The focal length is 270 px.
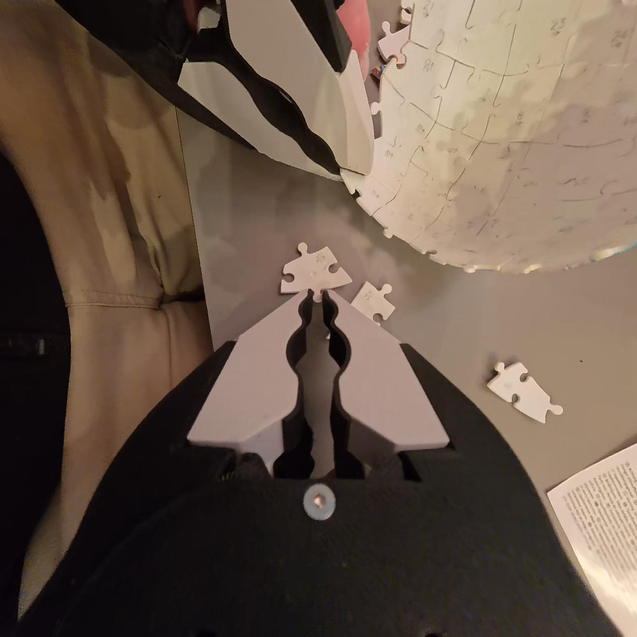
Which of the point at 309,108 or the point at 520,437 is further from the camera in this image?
the point at 520,437

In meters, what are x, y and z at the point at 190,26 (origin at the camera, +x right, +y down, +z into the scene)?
(-0.051, -0.115, 0.106)

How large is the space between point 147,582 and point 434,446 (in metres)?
0.06

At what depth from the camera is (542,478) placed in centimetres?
16.0

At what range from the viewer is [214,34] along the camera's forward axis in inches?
4.12

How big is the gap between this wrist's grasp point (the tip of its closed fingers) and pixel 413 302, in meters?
0.06

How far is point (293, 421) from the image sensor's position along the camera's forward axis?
7.0cm

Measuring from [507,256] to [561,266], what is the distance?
0.070 ft

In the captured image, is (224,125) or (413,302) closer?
(224,125)

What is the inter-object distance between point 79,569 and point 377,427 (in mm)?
61

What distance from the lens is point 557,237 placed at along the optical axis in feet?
0.32

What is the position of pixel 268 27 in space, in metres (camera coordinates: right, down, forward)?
(-0.016, -0.095, 0.087)

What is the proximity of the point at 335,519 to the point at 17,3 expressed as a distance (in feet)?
0.97

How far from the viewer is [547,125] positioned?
0.11 metres

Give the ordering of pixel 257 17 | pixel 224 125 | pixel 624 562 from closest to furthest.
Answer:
pixel 257 17 < pixel 224 125 < pixel 624 562

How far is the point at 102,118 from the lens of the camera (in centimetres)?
16.7

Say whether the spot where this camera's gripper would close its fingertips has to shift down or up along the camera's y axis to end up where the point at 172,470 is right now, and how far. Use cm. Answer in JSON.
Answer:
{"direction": "down", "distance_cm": 4.7}

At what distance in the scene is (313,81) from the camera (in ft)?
0.33

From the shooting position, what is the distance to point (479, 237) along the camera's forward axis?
0.417 ft

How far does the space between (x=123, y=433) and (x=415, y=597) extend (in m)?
0.17

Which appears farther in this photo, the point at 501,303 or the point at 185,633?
the point at 501,303

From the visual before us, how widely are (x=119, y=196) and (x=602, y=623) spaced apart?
254 mm

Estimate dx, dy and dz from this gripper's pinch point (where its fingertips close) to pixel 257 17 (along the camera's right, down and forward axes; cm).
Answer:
(-2.0, -8.2, -6.7)

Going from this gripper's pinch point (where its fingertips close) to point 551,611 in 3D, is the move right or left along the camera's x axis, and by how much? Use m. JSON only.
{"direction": "right", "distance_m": 0.033}

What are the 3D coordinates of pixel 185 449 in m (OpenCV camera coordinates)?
(-0.031, 0.030, 0.062)

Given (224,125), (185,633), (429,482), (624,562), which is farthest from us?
(624,562)

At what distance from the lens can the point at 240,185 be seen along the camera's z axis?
0.16 metres
